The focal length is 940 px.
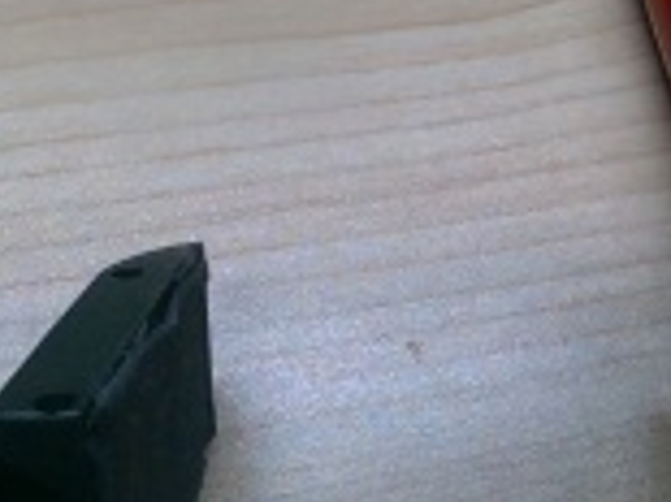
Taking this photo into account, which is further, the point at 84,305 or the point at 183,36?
the point at 183,36

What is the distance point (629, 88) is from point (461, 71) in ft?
0.082

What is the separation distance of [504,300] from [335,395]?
0.025m

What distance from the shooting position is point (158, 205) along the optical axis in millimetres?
127

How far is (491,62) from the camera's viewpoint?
140mm

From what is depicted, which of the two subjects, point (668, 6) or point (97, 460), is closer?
point (97, 460)

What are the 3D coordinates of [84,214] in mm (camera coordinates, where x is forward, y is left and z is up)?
(126, 33, 5)

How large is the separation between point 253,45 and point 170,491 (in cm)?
7.8

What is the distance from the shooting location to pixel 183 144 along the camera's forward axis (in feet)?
0.432

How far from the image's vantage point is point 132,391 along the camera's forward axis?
73 mm

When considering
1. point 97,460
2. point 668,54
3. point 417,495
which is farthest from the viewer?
point 668,54

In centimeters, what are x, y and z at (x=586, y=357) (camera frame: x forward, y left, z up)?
(11.6, -3.1, -1.3)

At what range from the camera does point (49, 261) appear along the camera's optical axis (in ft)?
0.401

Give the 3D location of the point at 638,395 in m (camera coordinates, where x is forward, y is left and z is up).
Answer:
(0.114, -0.037, -0.018)

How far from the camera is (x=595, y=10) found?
0.145 metres

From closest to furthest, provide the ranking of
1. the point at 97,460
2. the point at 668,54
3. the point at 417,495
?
1. the point at 97,460
2. the point at 417,495
3. the point at 668,54

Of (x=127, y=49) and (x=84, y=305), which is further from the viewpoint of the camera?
(x=127, y=49)

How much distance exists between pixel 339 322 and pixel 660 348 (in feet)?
0.133

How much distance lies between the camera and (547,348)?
0.383 ft

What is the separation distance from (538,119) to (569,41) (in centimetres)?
1.6

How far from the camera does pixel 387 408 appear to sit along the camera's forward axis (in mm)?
113

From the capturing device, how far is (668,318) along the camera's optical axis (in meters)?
0.119
